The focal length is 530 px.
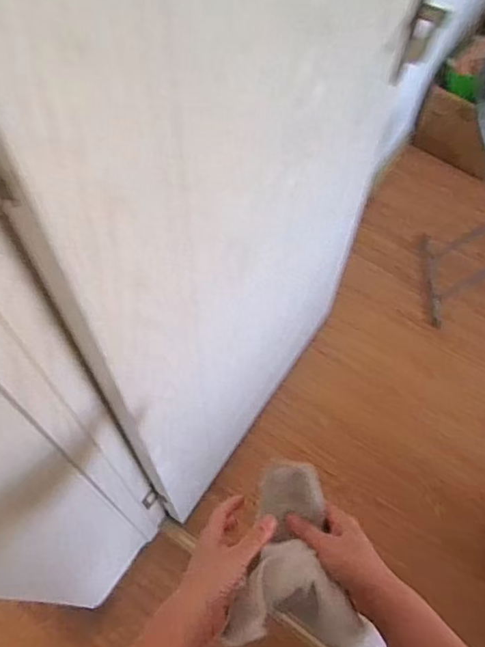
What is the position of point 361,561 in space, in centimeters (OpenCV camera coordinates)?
(11.2, 23.4, 52.0)

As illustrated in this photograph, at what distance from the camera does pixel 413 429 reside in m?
1.756

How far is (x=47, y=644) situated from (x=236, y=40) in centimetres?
157.1

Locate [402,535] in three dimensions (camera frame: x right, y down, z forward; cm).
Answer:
(49.5, 67.5, 170.1)

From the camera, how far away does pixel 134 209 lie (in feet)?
1.467

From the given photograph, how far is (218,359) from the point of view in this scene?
3.154 ft

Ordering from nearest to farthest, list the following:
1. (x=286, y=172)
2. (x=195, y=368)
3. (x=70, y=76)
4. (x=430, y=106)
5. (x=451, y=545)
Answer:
(x=70, y=76) → (x=286, y=172) → (x=195, y=368) → (x=451, y=545) → (x=430, y=106)

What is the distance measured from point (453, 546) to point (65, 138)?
1.719m

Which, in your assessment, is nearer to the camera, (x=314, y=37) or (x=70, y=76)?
(x=70, y=76)

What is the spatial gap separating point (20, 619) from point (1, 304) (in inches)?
55.85

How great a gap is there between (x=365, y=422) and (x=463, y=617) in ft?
2.066

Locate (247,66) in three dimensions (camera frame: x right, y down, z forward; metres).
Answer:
(0.001, -0.242, 0.512)

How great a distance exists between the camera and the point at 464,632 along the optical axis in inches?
63.45

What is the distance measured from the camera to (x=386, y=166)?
2.253 m

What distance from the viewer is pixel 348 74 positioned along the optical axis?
776 mm

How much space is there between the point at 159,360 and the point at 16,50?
46.0 centimetres

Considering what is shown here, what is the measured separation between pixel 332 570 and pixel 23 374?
366 millimetres

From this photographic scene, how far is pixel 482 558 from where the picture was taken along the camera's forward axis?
162.7 centimetres

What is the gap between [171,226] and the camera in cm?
53.1

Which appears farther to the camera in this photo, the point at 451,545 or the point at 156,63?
the point at 451,545

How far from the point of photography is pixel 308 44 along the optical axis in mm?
624

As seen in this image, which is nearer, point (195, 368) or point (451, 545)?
point (195, 368)

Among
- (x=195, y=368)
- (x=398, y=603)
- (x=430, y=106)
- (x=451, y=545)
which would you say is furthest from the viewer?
(x=430, y=106)
